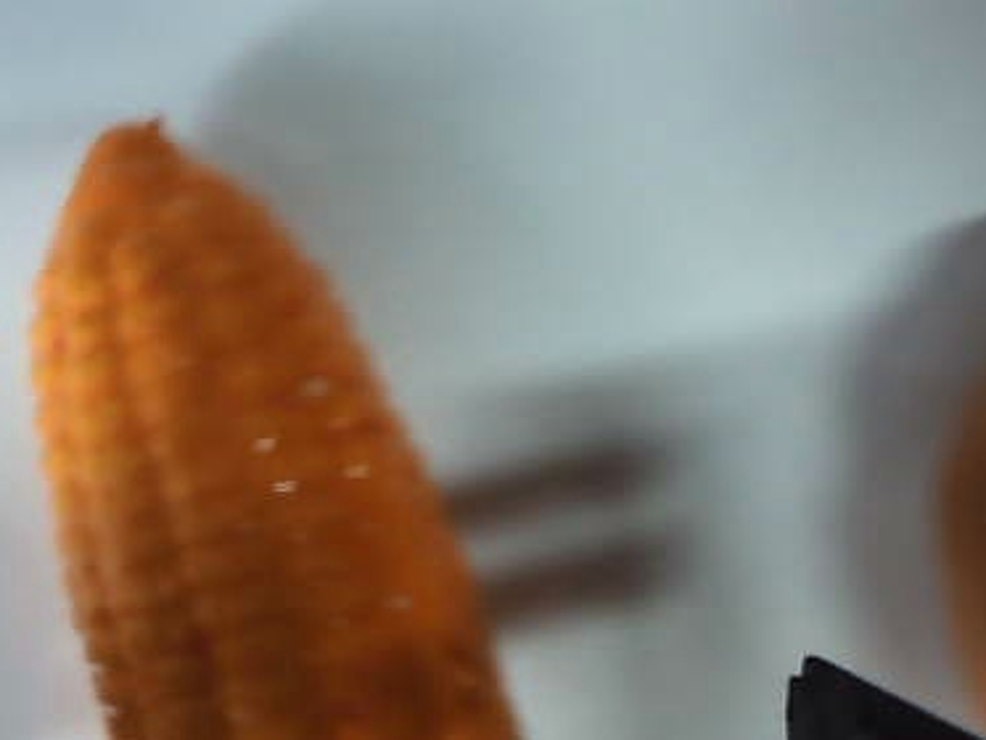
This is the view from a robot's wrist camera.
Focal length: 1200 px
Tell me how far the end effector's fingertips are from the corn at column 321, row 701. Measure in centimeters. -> 3.0 centimeters.
